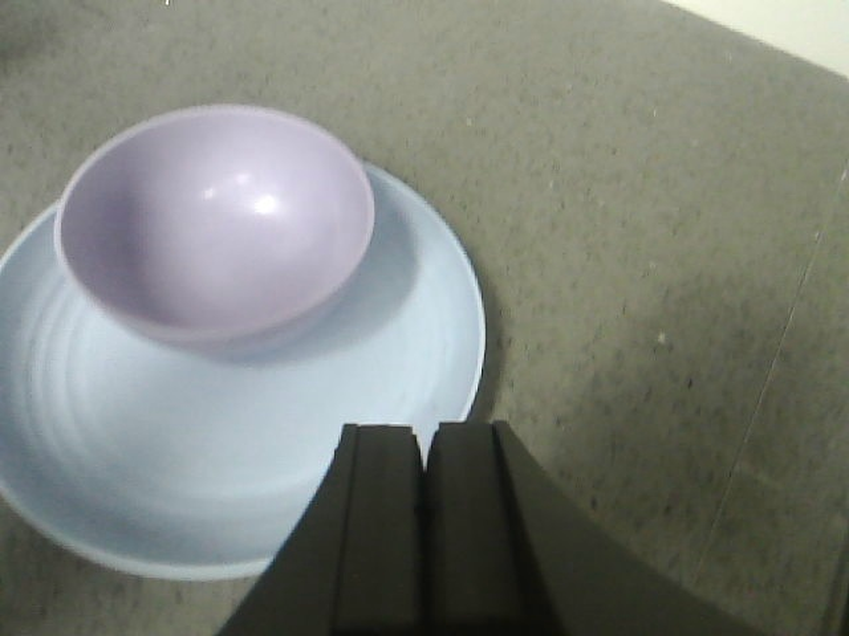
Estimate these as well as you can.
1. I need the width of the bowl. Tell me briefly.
About 13.0 cm, judging by the image.
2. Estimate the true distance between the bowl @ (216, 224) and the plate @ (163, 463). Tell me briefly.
approx 12.7 cm
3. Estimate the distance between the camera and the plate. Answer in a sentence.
The camera is 28.0 cm from the plate.
